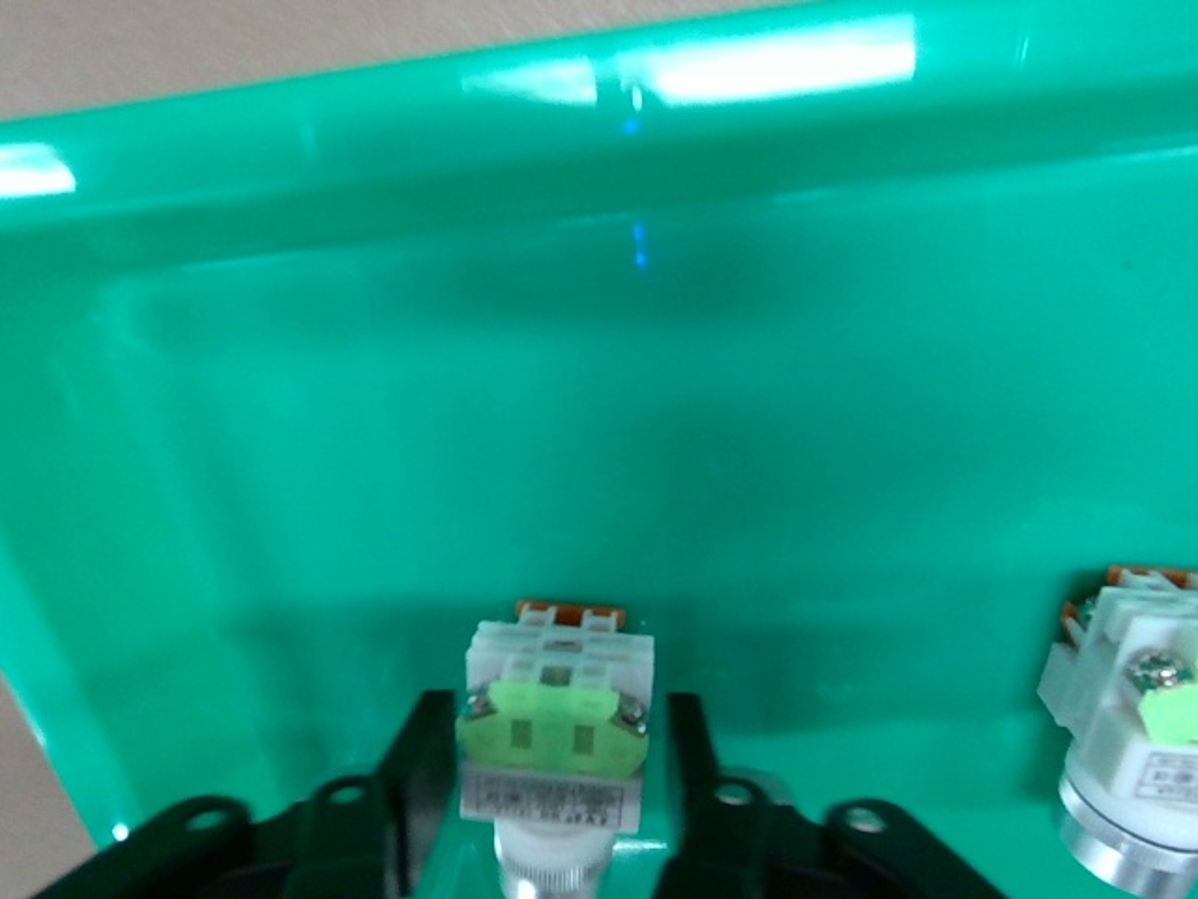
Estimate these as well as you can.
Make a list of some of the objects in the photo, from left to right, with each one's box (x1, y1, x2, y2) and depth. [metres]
green plastic tray: [0, 0, 1198, 897], 0.134 m
white green electrical switch: [457, 603, 653, 899], 0.137 m

